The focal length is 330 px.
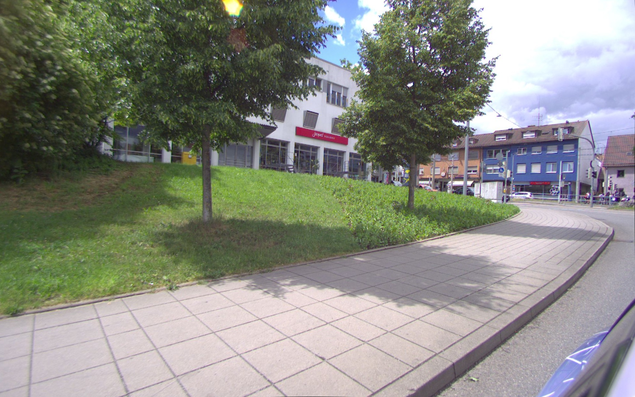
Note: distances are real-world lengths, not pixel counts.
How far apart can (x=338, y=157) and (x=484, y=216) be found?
30.4 metres

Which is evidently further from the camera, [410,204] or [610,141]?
[610,141]

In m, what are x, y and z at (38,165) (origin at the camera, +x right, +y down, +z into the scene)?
(-8.17, -0.83, 9.76)

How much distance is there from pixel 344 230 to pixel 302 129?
24.6 metres

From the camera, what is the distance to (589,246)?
317 inches

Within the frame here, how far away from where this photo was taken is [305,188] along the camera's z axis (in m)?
15.7

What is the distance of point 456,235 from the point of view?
9355 millimetres

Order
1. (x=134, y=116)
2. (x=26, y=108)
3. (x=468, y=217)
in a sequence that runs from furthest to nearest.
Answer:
(x=468, y=217), (x=26, y=108), (x=134, y=116)

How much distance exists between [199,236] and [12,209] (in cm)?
454

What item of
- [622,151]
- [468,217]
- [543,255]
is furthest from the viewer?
[622,151]

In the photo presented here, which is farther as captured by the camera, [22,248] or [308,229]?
[308,229]

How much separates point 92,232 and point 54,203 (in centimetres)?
317

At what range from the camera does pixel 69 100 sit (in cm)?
991

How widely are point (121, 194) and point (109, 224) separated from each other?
3.41 metres

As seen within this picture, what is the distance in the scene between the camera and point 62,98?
9.42 m

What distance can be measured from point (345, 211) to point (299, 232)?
404cm

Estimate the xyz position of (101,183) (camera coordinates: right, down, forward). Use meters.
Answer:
(-6.83, -0.34, 10.58)

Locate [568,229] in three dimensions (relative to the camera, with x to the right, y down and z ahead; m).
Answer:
(8.58, 1.12, 11.04)

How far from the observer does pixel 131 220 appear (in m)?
7.30

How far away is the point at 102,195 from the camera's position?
9.50 metres

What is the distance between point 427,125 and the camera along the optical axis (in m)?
10.6

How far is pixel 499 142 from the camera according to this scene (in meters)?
59.8

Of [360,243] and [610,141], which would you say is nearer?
[360,243]
